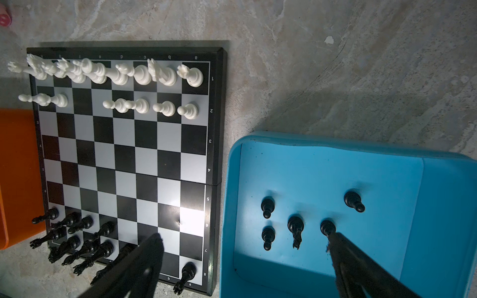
If this image were projected onto a thin screen and watched from in front of the screen, would the black pawn at (351, 197) appear to the right or left of the white pawn at (187, 111)?
right

In a top-bottom mirrored copy of this photo, which side shows the black pawn at (351, 197), left or right?
right

